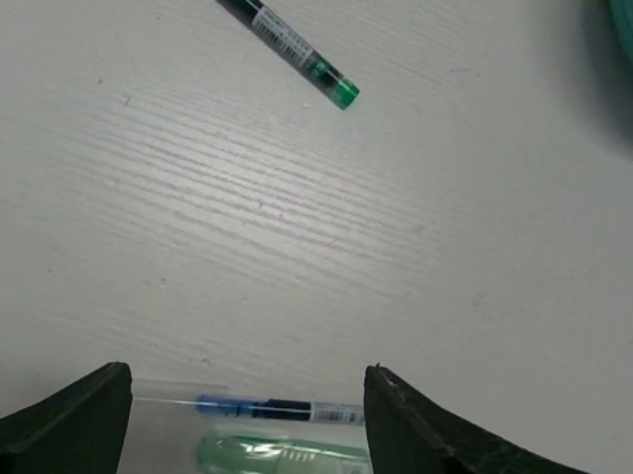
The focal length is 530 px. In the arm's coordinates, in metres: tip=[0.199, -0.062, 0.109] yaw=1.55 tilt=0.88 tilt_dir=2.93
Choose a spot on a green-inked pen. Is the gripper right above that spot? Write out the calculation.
Green-inked pen: pixel (281, 39)
Where the gripper would land: (206, 346)
Error right in the picture ≈ 0.034 m
Error up in the picture ≈ 0.142 m
Picture right, in the arm's axes = (cos(yaw), sin(yaw)) = (cos(1.55), sin(1.55)) = (0.021, 1.000)
Picture up, in the arm's axes = (-sin(yaw), cos(yaw)) = (-1.000, 0.021)
Move = error right × picture right + error up × picture up = 0.034 × (0.021, 1.000) + 0.142 × (-1.000, 0.021) = (-0.141, 0.037) m
New position = tip + move = (0.199, -0.062) + (-0.141, 0.037) = (0.058, -0.025) m
Distance to move = √((-0.141)² + 0.037²) = 0.146 m
Lined up (within 0.02 m)? 0.146 ≥ 0.02, so no
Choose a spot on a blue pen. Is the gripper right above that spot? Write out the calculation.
Blue pen: pixel (210, 404)
Where the gripper would land: (206, 346)
Error right in the picture ≈ 0.002 m
Error up in the picture ≈ -0.027 m
Picture right, in the arm's axes = (cos(yaw), sin(yaw)) = (cos(1.55), sin(1.55)) = (0.021, 1.000)
Picture up, in the arm's axes = (-sin(yaw), cos(yaw)) = (-1.000, 0.021)
Move = error right × picture right + error up × picture up = 0.002 × (0.021, 1.000) + (-0.027) × (-1.000, 0.021) = (0.027, 0.001) m
New position = tip + move = (0.199, -0.062) + (0.027, 0.001) = (0.226, -0.061) m
Distance to move = √(0.027² + 0.001²) = 0.027 m
Lined up (within 0.02 m)? 0.027 ≥ 0.02, so no
